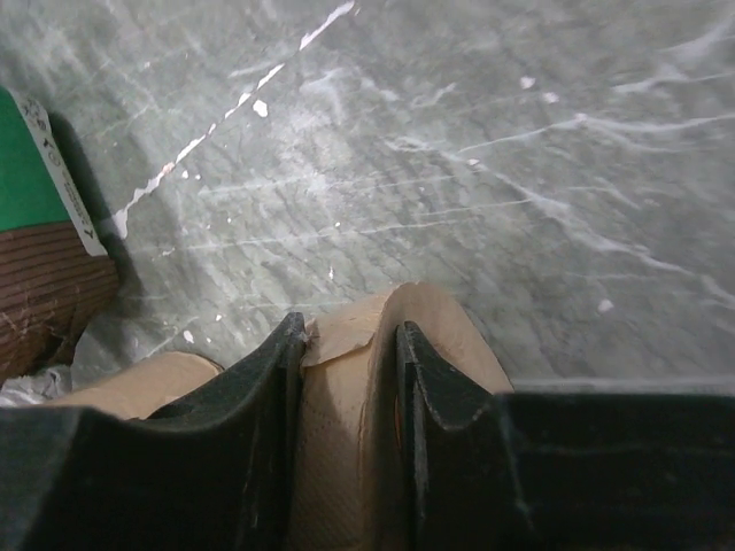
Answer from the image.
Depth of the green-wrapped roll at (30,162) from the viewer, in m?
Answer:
About 0.225 metres
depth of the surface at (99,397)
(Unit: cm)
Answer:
About 21.9 centimetres
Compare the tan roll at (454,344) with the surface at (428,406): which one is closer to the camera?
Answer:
The surface at (428,406)
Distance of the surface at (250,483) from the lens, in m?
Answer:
About 0.081 metres
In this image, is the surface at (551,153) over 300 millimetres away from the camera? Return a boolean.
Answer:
False
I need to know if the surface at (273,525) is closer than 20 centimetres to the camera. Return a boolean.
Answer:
True
